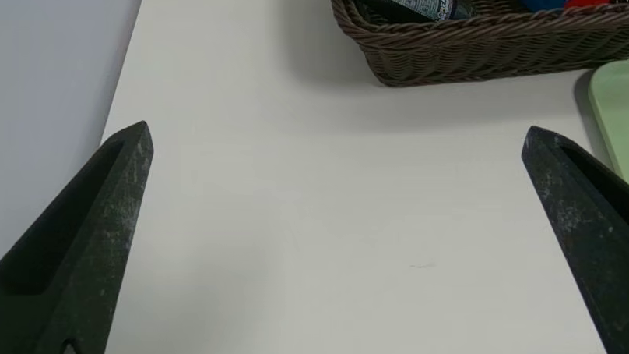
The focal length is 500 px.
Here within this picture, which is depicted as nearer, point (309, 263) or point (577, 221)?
point (577, 221)

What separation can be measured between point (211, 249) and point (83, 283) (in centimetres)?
31.3

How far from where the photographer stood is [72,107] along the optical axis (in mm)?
418

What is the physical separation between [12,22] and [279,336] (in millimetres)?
289

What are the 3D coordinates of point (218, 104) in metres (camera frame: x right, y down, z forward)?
(-0.089, -0.068, 0.463)

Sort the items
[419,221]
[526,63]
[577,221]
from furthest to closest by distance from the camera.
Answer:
[526,63]
[419,221]
[577,221]

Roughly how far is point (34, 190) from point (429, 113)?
32.2 cm

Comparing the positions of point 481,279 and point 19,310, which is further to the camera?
point 481,279

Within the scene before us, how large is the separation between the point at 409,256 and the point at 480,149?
0.365 ft

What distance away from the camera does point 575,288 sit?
13.68 inches

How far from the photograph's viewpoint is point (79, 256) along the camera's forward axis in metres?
0.079

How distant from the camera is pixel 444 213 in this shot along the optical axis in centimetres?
38.6

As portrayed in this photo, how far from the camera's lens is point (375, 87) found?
0.456 meters

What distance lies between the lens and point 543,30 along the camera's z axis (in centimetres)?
35.0

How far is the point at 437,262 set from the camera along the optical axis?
1.204 ft

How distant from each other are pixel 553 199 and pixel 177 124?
390 mm

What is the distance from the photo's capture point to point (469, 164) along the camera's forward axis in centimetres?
40.5

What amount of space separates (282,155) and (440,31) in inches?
6.34

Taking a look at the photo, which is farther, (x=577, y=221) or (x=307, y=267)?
(x=307, y=267)

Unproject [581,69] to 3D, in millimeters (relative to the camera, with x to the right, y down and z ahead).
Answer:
(236, -95, 443)

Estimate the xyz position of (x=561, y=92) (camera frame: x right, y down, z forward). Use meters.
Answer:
(0.213, -0.073, 0.433)

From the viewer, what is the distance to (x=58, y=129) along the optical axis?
0.400 meters

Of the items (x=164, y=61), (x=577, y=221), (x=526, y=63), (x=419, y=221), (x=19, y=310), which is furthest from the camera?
(x=164, y=61)
